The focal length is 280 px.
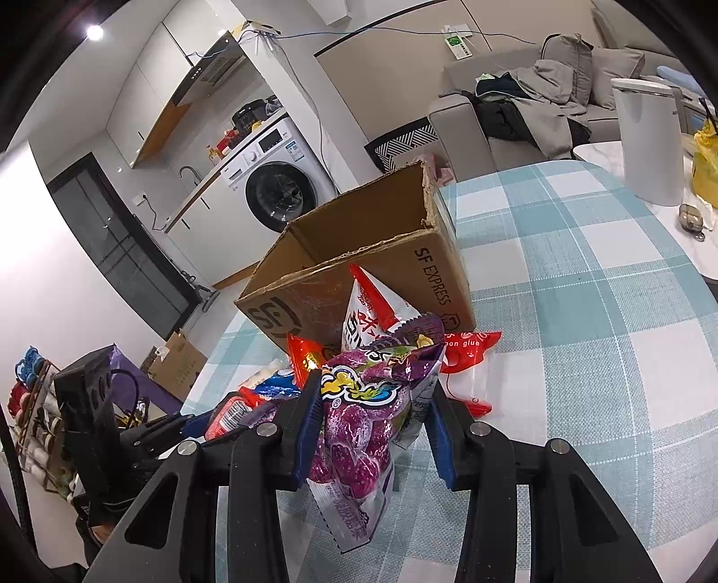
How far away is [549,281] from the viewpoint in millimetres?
228

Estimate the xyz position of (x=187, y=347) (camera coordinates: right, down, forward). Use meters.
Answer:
(-1.123, 0.231, 1.391)

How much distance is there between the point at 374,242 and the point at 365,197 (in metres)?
0.07

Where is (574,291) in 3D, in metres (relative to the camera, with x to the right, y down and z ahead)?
(0.187, -0.017, 0.204)

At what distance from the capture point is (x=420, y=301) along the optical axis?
217mm

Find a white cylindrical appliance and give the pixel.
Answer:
(650, 139)

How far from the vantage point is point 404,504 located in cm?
15.8

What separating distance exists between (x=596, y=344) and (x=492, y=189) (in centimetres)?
33.4

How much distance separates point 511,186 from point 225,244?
2.39m

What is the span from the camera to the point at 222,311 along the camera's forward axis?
223.5 cm

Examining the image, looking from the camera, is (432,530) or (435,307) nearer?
(432,530)

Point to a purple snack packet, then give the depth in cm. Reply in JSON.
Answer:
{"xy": [359, 417], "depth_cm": 9.6}

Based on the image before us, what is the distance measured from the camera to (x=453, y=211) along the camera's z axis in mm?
413

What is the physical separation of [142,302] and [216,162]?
1.55m

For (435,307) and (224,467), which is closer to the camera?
(224,467)

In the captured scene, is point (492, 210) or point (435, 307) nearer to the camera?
point (435, 307)

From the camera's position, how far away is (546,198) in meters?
0.32

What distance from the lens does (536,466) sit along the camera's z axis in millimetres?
63

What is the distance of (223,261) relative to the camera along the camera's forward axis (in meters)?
2.36
